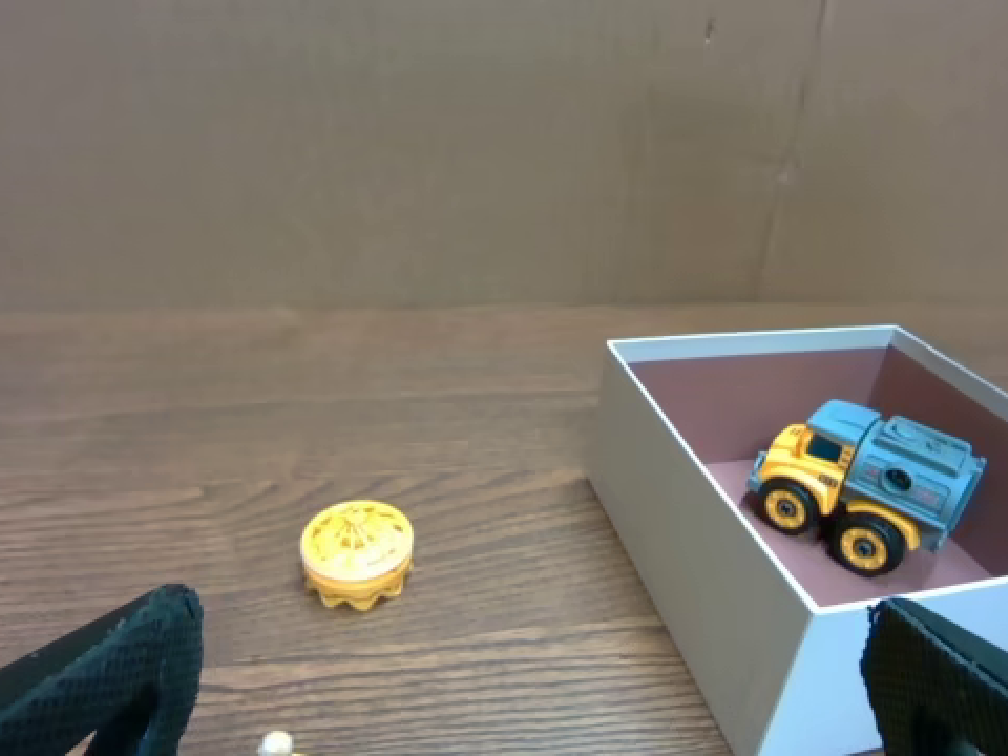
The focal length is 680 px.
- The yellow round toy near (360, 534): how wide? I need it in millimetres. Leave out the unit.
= 49
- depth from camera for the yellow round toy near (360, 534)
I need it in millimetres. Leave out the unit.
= 318
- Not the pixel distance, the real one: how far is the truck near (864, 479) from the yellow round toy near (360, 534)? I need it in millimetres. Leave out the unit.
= 250
